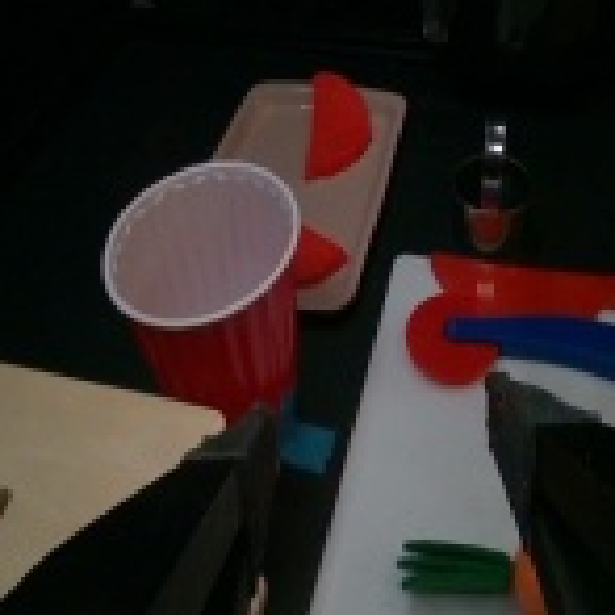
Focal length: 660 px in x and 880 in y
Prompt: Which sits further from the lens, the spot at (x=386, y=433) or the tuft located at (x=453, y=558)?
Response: the spot at (x=386, y=433)

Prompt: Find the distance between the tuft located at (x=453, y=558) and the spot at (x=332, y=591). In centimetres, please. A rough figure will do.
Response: about 6 cm

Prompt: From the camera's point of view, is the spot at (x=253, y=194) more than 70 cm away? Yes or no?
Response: no

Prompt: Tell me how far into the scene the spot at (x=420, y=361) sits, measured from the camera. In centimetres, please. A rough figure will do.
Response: about 39 cm

